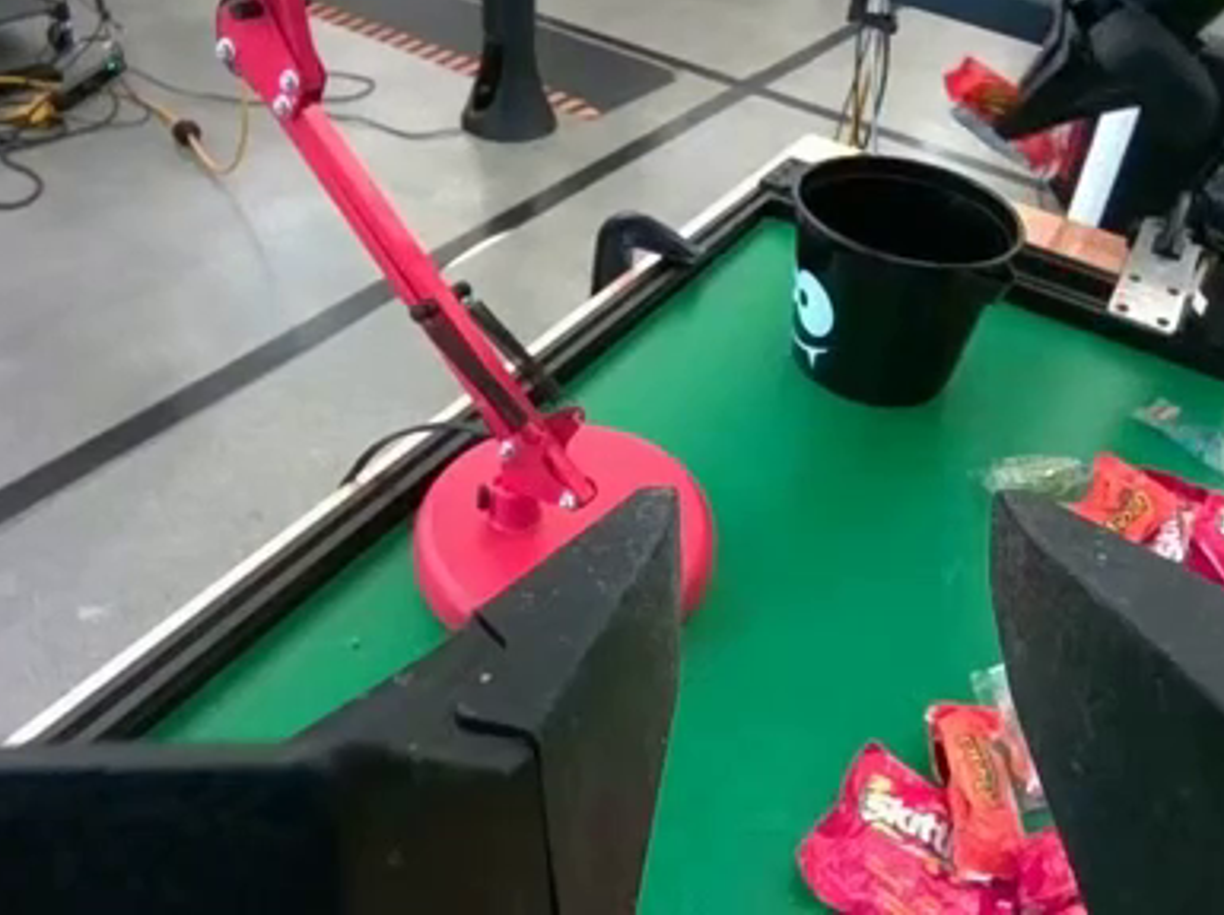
### From this photo, how wide is the black bucket at (859, 338)?
Approx. 126 mm.

### What's the 3D distance the black bucket at (859, 338) to the red candy bag at (968, 729)?
Approx. 253 mm.

### How far off is the red candy bag at (968, 729) from whoever took this picture?
Approx. 451 mm.

### camera to the black bucket at (859, 338) distance pls
Approx. 633 mm.

